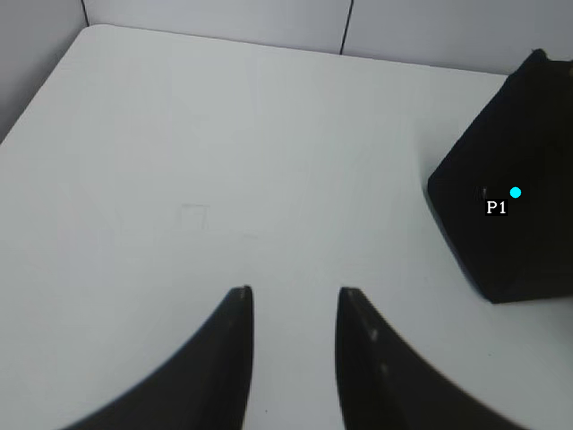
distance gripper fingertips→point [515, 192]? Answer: 295 mm
